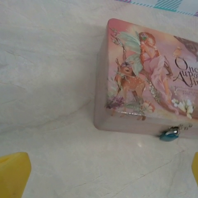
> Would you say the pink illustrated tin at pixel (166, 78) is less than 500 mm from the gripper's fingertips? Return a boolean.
true
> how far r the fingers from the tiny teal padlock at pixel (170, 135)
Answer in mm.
Something like 193 mm.
